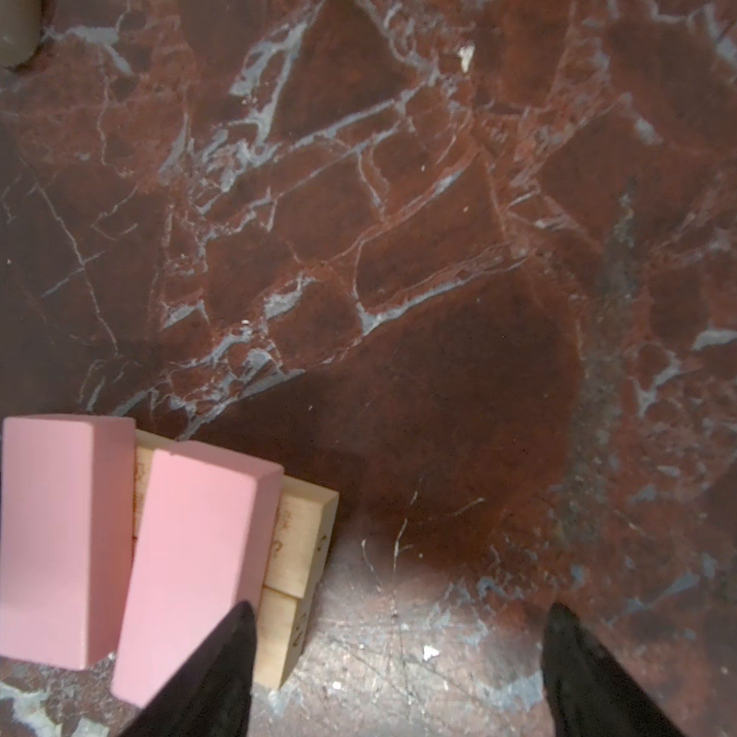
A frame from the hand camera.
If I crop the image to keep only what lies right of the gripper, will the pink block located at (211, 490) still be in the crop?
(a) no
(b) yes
a
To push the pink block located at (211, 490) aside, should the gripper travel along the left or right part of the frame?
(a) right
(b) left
b
